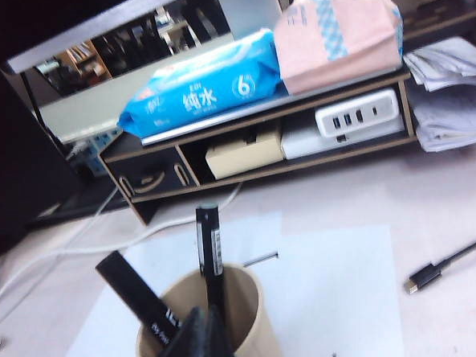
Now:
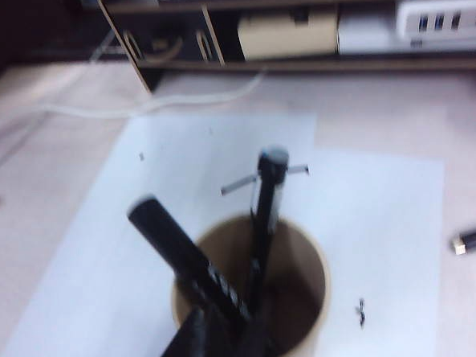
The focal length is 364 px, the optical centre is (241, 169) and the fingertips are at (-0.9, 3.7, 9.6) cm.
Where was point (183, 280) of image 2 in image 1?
[146, 326]
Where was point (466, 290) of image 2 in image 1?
[425, 323]
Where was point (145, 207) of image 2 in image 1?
[110, 257]
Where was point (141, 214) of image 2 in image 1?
[107, 265]
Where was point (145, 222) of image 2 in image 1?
[110, 271]
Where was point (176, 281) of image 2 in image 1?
[141, 330]
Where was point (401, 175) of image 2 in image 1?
[355, 243]
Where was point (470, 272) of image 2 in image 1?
[426, 306]
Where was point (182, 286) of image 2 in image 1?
[146, 334]
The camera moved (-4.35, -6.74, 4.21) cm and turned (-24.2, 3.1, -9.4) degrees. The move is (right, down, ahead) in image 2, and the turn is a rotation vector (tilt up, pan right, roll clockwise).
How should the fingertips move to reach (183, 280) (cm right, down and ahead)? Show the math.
Same point in image 1: (146, 326)
Lens distortion: small
Without the rotation = (146, 326) rotated by (24.2, -3.1, 9.4) degrees = (122, 147)
Disparity in y = 147 - 280 = -133 px
Pixels from centre = 147 - 169 = -22 px
Depth = (focal length × move down - pixels from centre × move ahead) / disparity = (364 × (-6.74) - (-22) × 4.21) / (-133) = (-2453.36 - (-92.62)) / (-133) = -2360.74 / (-133) = 17.7 cm
Right of the camera = (x - centre x) × depth / focal length = (183 - 241) × 17.7 / 364 = -2.8 cm
Down from the camera = (y - centre y) × depth / focal length = (280 - 169) × 17.7 / 364 = 5.4 cm
From the fingertips = (right, down, depth) - fingertips = (-2.8, 5.4, 17.7) - (-0.9, 3.7, 9.6) = (-1.9, 1.7, 8.1) cm
Would closing now pinch that exact spot? no
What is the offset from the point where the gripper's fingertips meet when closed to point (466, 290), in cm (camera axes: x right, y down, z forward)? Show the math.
Same point in image 1: (425, 323)
Lens distortion: small
Without the rotation = (425, 323) rotated by (24.2, -3.1, 9.4) degrees = (373, 183)
Disparity in y = 183 - 290 = -107 px
Pixels from centre = 183 - 169 = 14 px
Depth = (focal length × move down - pixels from centre × move ahead) / disparity = (364 × (-6.74) - 14 × 4.21) / (-107) = (-2453.36 - 58.94) / (-107) = -2512.3 / (-107) = 23.5 cm
Right of the camera = (x - centre x) × depth / focal length = (466 - 241) × 23.5 / 364 = 14.5 cm
Down from the camera = (y - centre y) × depth / focal length = (290 - 169) × 23.5 / 364 = 7.8 cm
From the fingertips = (right, down, depth) - fingertips = (14.5, 7.8, 23.5) - (-0.9, 3.7, 9.6) = (15.4, 4.1, 13.9) cm
Would closing now pinch that exact spot? no
